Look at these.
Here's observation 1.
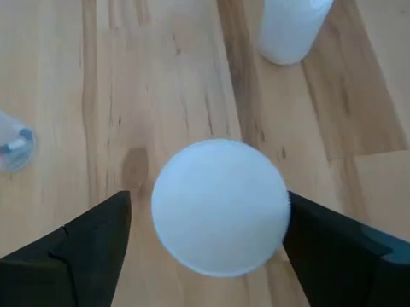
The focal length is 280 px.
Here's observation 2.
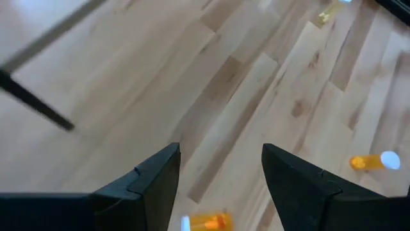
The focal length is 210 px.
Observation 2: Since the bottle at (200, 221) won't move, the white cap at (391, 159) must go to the left in the image to meet it.
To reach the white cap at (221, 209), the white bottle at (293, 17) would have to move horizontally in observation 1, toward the left.
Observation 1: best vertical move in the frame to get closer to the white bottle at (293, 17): up
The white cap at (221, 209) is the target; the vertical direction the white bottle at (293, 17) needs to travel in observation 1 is down.
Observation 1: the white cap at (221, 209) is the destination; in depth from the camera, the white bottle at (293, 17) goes closer
